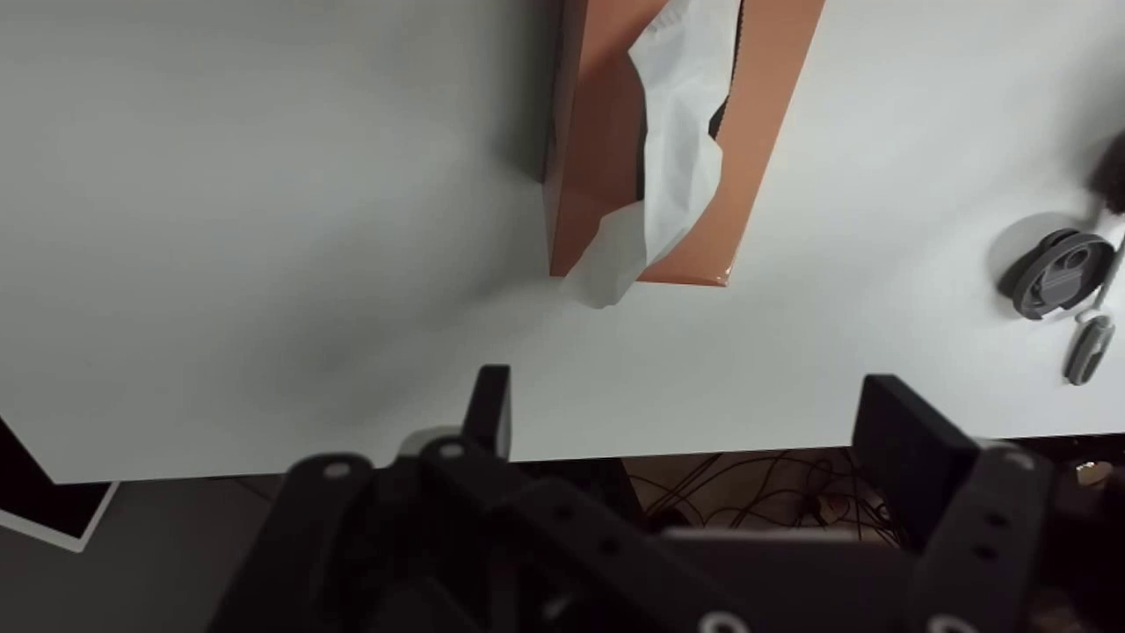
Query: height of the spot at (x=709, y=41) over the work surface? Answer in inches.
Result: 7.3 in
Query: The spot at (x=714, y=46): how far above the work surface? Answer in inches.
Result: 7.3 in
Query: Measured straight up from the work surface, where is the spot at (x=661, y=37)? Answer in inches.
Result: 7.8 in
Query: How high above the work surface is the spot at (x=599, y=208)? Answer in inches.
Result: 4.9 in
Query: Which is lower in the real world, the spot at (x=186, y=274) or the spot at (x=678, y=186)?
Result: The spot at (x=186, y=274)
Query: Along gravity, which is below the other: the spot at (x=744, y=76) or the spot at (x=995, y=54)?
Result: The spot at (x=995, y=54)
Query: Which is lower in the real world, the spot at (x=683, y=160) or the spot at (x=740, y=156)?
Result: The spot at (x=740, y=156)
